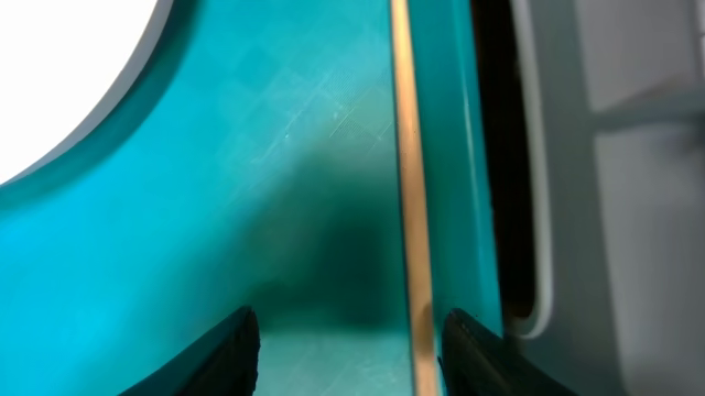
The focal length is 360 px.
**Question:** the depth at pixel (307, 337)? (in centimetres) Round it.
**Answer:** 12 centimetres

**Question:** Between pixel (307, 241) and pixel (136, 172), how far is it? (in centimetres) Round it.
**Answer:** 6 centimetres

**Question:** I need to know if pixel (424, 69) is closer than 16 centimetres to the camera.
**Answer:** yes

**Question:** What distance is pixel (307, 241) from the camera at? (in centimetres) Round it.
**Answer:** 12 centimetres

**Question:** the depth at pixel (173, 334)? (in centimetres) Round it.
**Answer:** 12 centimetres

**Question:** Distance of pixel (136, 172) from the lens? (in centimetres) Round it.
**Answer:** 12 centimetres

